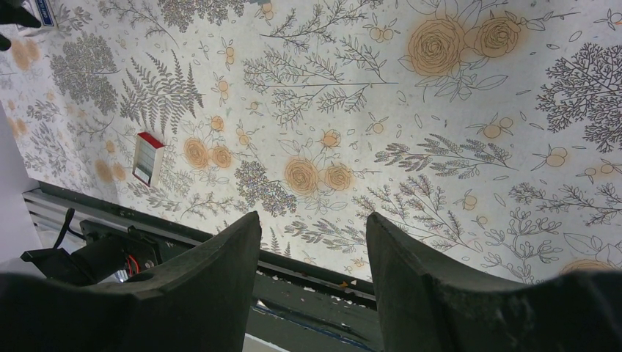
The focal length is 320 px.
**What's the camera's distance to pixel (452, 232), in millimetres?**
284

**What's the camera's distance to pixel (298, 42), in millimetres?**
286

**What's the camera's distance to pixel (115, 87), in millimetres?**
417

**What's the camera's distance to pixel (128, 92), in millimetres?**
408

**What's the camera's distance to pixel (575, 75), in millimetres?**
210

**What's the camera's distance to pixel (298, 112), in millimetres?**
310

